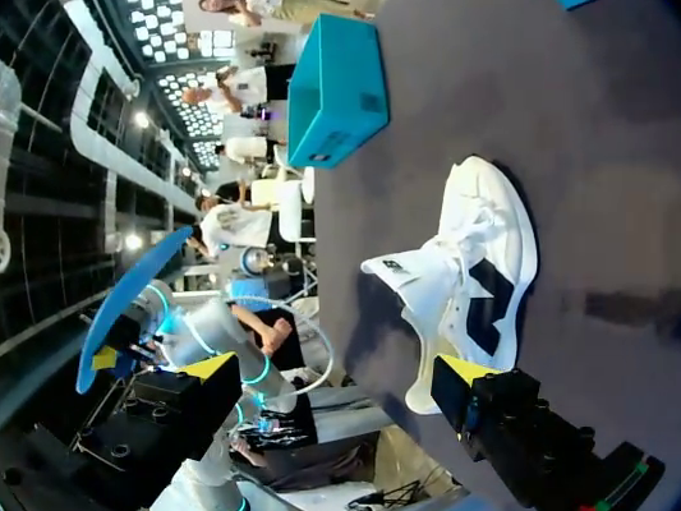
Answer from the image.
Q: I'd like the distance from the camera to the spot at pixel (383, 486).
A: 208.0cm
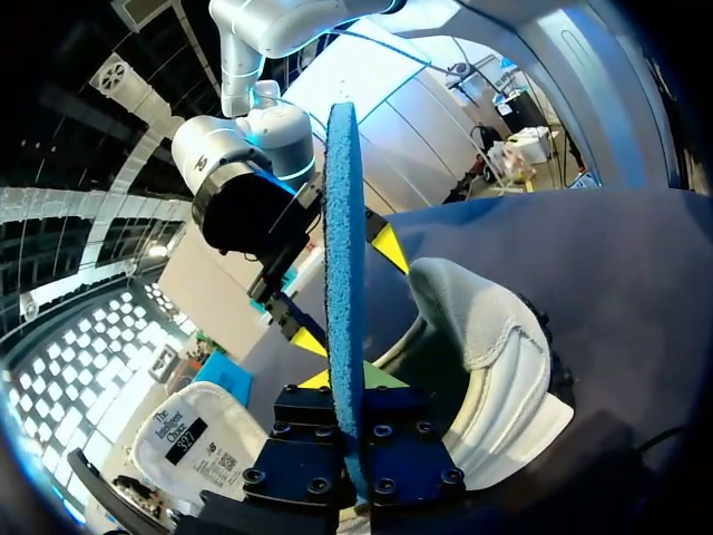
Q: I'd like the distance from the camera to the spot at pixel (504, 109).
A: 146.7cm
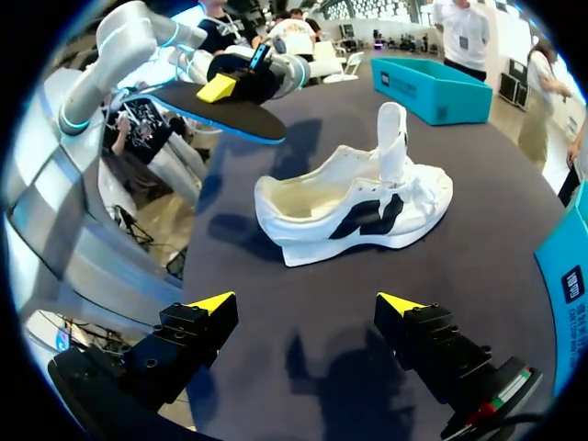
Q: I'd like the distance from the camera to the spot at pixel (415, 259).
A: 23.4cm
